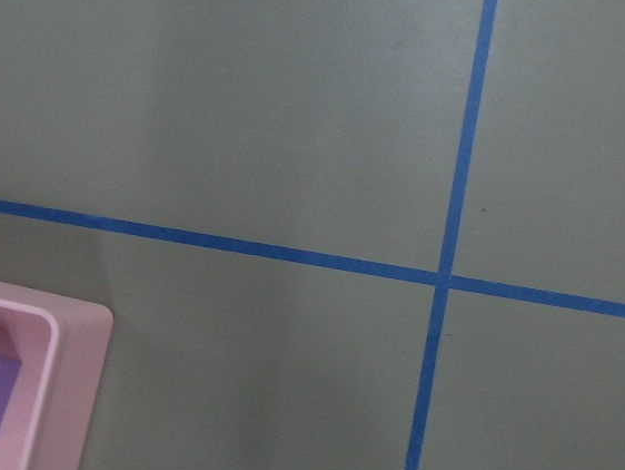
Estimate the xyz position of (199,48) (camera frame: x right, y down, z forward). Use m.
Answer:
(-0.088, -0.146, 0.399)

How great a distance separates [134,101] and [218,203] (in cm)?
10.4

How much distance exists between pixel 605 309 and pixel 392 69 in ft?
0.78

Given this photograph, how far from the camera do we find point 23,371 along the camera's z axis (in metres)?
0.39

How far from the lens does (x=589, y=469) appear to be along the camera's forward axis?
376 mm

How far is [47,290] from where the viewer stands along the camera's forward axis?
0.39 metres

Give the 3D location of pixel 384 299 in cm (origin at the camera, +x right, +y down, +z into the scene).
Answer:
(5.4, 4.8, 38.6)

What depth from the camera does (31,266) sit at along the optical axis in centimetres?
39.5

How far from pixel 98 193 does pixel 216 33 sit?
15.4cm

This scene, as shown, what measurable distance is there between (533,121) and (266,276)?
0.765ft

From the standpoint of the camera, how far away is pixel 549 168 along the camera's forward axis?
0.39 m

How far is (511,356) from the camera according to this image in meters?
0.38

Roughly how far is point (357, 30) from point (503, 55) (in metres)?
0.11

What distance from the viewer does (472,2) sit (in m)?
0.40

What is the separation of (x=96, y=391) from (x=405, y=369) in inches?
9.05

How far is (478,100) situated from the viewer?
15.41 inches

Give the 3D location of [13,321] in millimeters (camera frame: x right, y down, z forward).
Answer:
(-226, 65, 388)

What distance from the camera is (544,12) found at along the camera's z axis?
1.290ft
